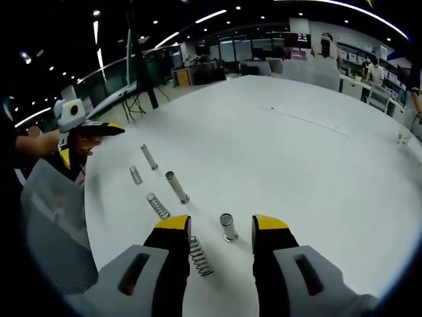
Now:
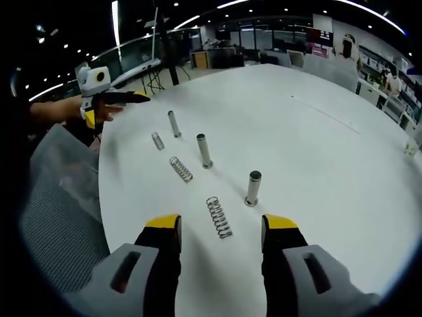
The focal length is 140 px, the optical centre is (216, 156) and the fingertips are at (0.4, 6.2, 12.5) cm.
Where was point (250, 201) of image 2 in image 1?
[230, 237]
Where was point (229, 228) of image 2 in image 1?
[210, 266]
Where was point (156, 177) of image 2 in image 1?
[136, 215]
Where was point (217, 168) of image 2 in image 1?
[193, 203]
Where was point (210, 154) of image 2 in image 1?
[184, 189]
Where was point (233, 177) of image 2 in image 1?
[210, 211]
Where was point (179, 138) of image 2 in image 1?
[156, 170]
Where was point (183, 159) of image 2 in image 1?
[159, 195]
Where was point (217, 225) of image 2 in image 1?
[197, 264]
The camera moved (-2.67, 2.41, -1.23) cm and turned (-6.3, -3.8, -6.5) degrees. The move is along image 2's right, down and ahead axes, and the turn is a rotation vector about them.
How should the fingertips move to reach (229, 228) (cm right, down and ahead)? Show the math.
Same point in image 1: (210, 266)
Lens distortion: too large to triangulate
Estimated depth ≈ 14.8 cm
Right of the camera ≈ 1.5 cm
Down from the camera ≈ 8.4 cm
Offset = (right, down, depth) − fingertips = (1.5, 8.4, 14.8) − (0.4, 6.2, 12.5) = (1.1, 2.2, 2.3) cm
Between the fingers? no
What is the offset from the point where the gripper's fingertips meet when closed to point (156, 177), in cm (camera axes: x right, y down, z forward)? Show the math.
Same point in image 1: (136, 215)
Lens distortion: too large to triangulate
Estimated depth ≈ 21.4 cm
Right of the camera ≈ -9.9 cm
Down from the camera ≈ 3.5 cm
Offset = (right, down, depth) − fingertips = (-9.9, 3.5, 21.4) − (0.4, 6.2, 12.5) = (-10.3, -2.7, 8.9) cm
Between the fingers? no
